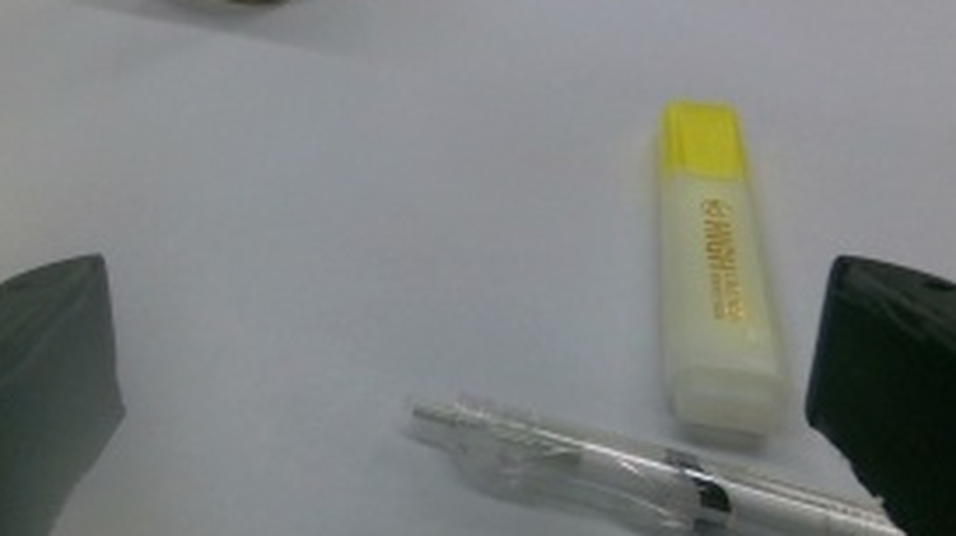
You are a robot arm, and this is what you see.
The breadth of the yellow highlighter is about 2.2 centimeters.
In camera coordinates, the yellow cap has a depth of 22.5 centimeters.
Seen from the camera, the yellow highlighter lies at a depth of 15.8 centimeters.
